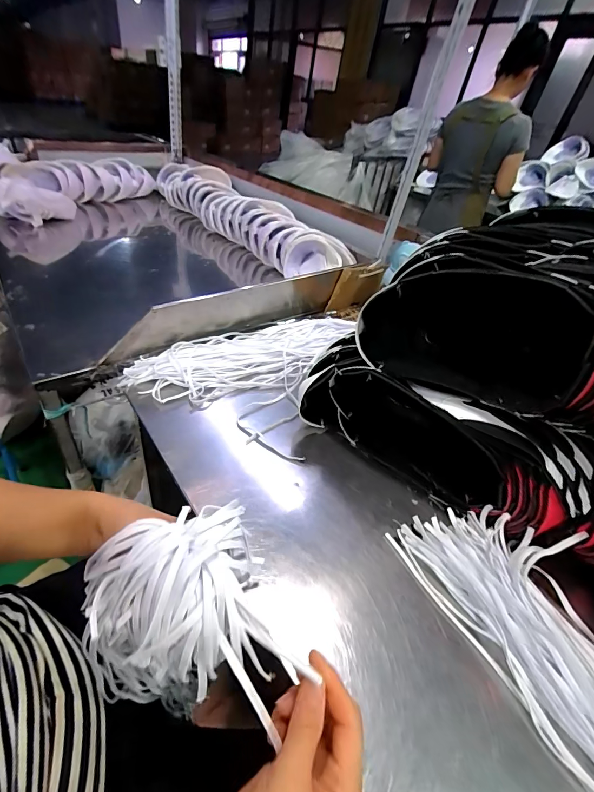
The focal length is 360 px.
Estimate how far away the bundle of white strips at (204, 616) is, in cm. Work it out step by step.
Opposite edges: (109, 539), (278, 751)
Physical size ≈ 20.4 cm
Apparent size = √((278 − 109)² + (751 − 539)²) = 271 px
Distance from the camera = focal length × physical size / apparent size = 360 × 20.4 / 271 = 27.1 cm
